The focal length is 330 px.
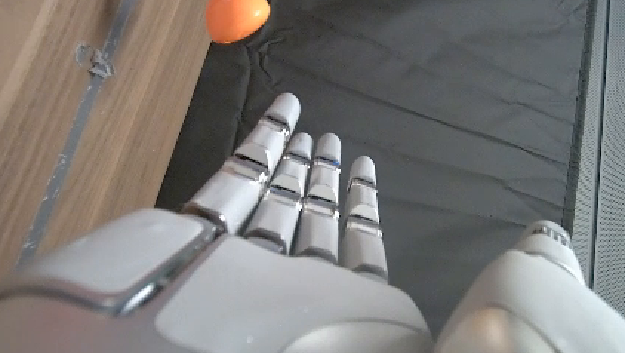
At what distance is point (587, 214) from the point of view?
814mm

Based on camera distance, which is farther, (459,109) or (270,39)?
(459,109)

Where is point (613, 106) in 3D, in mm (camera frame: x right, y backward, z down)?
(839, -807, -182)

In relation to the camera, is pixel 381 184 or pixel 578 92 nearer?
pixel 381 184

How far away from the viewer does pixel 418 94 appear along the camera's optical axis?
2.216 feet

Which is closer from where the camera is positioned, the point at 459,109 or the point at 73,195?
the point at 73,195

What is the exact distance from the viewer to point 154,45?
0.408 meters

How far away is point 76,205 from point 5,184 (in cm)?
9.4

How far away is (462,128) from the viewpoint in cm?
68.5

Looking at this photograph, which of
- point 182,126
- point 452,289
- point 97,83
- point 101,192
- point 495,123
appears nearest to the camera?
point 97,83

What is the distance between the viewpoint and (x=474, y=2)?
2.367 ft

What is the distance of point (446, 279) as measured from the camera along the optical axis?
63.9cm

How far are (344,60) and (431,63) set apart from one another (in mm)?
200

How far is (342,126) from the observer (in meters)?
0.636

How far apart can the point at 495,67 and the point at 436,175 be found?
29.6cm

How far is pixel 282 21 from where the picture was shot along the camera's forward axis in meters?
0.641

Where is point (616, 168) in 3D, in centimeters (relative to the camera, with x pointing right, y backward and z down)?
(85.8, -81.4, -2.2)

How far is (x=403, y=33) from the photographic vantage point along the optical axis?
0.686m

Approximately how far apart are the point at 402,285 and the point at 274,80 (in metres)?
0.433

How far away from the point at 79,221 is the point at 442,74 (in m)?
0.659

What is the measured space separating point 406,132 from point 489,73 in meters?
0.263

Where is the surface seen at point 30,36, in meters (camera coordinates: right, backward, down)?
(-0.175, -0.238, -0.081)

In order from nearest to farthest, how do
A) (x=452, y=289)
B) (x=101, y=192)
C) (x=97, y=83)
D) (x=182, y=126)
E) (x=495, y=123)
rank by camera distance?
(x=97, y=83)
(x=101, y=192)
(x=182, y=126)
(x=452, y=289)
(x=495, y=123)
